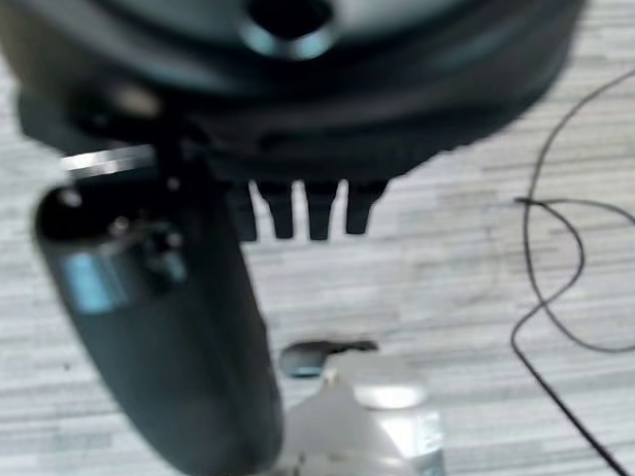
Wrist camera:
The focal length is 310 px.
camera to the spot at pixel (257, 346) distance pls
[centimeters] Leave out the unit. 7
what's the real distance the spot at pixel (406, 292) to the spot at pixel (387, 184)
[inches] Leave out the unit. 21
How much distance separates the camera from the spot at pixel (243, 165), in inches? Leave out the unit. 3
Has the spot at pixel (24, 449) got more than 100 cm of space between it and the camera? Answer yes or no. No.
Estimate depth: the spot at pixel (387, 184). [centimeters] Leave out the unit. 12
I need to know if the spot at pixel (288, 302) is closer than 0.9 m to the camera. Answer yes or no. Yes.
